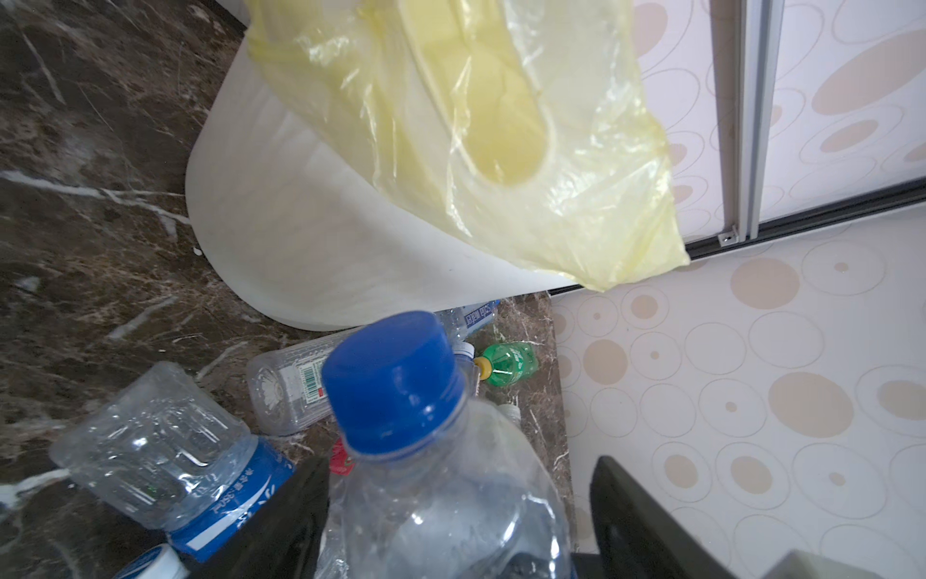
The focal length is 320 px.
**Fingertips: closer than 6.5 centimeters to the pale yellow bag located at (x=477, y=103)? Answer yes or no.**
No.

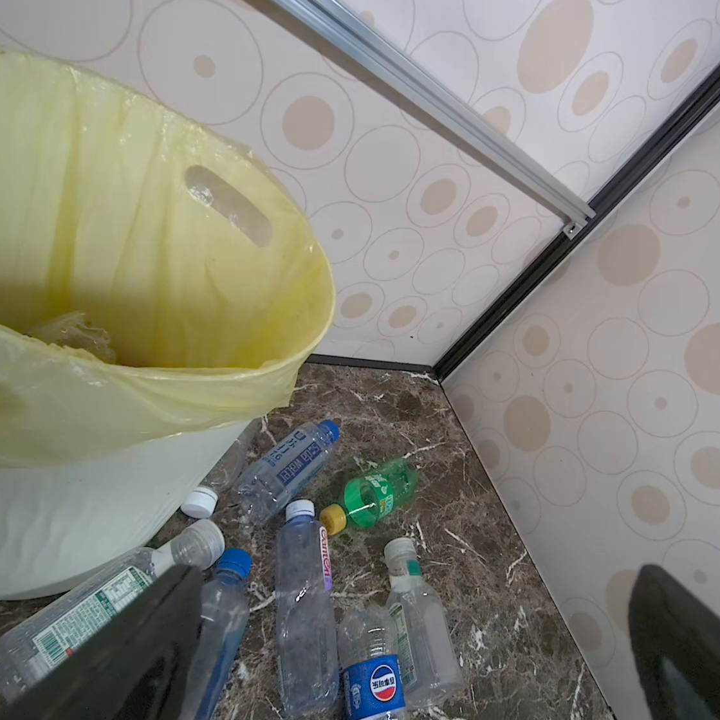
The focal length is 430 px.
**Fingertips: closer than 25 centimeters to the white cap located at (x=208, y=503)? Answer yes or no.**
No.

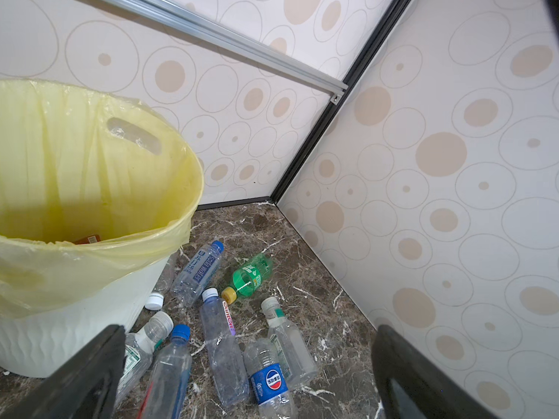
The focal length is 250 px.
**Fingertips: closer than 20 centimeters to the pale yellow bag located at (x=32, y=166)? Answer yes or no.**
No.

